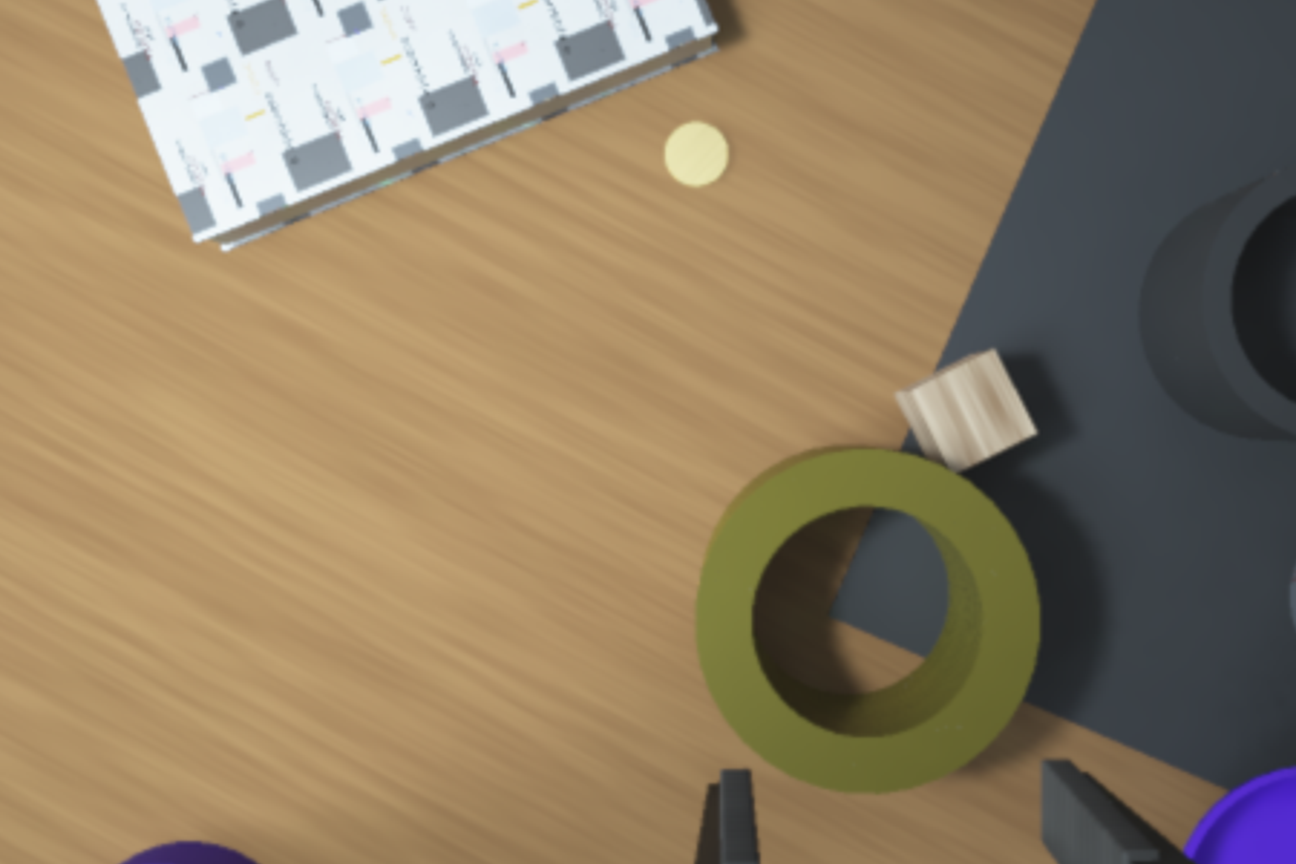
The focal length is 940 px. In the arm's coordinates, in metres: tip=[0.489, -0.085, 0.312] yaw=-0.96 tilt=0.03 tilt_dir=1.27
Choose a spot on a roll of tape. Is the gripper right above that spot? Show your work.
Roll of tape: at (908, 709)
Going straight down, the gripper lands at: (796, 570)
Gap right in the image ~ 0.034 m
Gap up in the image ~ -0.044 m
Image right, in the arm's axes = (cos(yaw), sin(yaw)) = (cos(-0.96), sin(-0.96)) = (0.574, -0.819)
Image up, in the arm's axes = (-sin(yaw), cos(yaw)) = (0.819, 0.574)
Move = gap right * image right + gap up * image up = 0.034 * (0.574, -0.819) + (-0.044) * (0.819, 0.574) = (-0.017, -0.053) m
New position = tip + move = (0.489, -0.085) + (-0.017, -0.053) = (0.472, -0.138) m
Length of the move = sqrt((-0.017)**2 + (-0.053)**2) = 0.056 m
Lined up (within 0.02 m)? 0.056 >= 0.02, so no
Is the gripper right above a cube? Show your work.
Cube: at (966, 413)
Going straight down, the gripper lands at: (796, 570)
Gap right in the image ~ 0.057 m
Gap up in the image ~ 0.058 m
Image right, in the arm's axes = (cos(yaw), sin(yaw)) = (cos(-0.96), sin(-0.96)) = (0.574, -0.819)
Image up, in the arm's axes = (-sin(yaw), cos(yaw)) = (0.819, 0.574)
Move = gap right * image right + gap up * image up = 0.057 * (0.574, -0.819) + 0.058 * (0.819, 0.574) = (0.080, -0.013) m
New position = tip + move = (0.489, -0.085) + (0.080, -0.013) = (0.569, -0.098) m
Length of the move = sqrt(0.080**2 + (-0.013)**2) = 0.081 m
Lined up (within 0.02 m)? 0.081 >= 0.02, so no
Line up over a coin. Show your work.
Coin: at (695, 154)
Going straight down, the gripper lands at: (796, 570)
Gap right in the image ~ -0.034 m
Gap up in the image ~ 0.158 m
Image right, in the arm's axes = (cos(yaw), sin(yaw)) = (cos(-0.96), sin(-0.96)) = (0.574, -0.819)
Image up, in the arm's axes = (-sin(yaw), cos(yaw)) = (0.819, 0.574)
Move = gap right * image right + gap up * image up = -0.034 * (0.574, -0.819) + 0.158 * (0.819, 0.574) = (0.110, 0.119) m
New position = tip + move = (0.489, -0.085) + (0.110, 0.119) = (0.599, 0.034) m
Length of the move = sqrt(0.110**2 + 0.119**2) = 0.162 m
Lined up before moving (within 0.02 m)? 0.162 >= 0.02, so no
